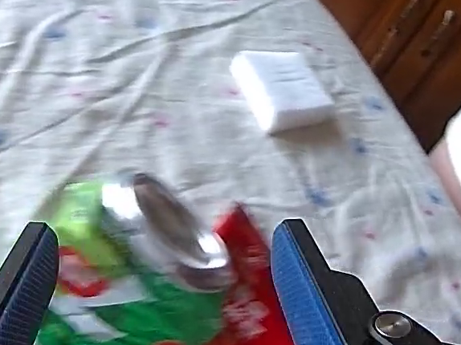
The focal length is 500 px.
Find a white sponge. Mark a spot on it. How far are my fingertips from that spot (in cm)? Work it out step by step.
Where the fingertips would meet: pixel (158, 233), depth ~ 13.1 cm
White sponge: pixel (283, 91), depth ~ 33.5 cm
Forward = object depth - fingertip depth = 33.5 - 13.1 = 20.4 cm
Right of the fingertips ~ 8.6 cm
Down from the fingertips ~ -4.4 cm
Distance = sqrt(forward**2 + right**2 + down**2) = sqrt(20.4**2 + 8.6**2 + (-4.4)**2) = 22.6 cm
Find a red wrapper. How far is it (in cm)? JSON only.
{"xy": [251, 311], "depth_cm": 18.5}
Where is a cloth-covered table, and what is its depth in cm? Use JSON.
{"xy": [25, 26], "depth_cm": 32.7}
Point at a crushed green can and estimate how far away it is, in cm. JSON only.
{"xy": [131, 285], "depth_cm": 16.9}
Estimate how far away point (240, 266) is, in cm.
19.3
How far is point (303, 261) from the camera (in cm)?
9.8
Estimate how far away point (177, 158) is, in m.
0.289
